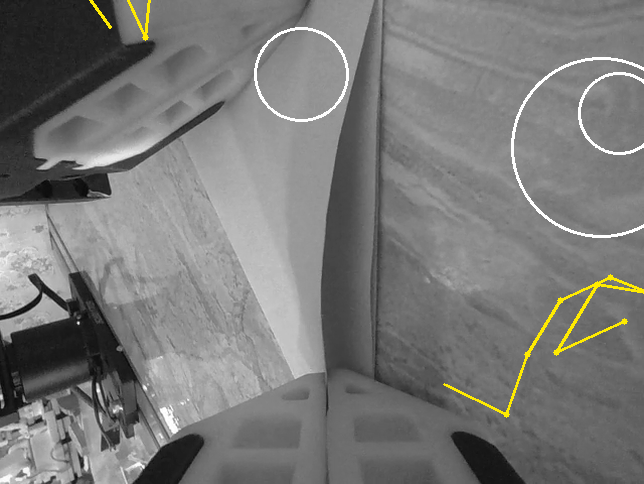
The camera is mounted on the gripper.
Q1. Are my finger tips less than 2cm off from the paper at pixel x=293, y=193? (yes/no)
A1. No.

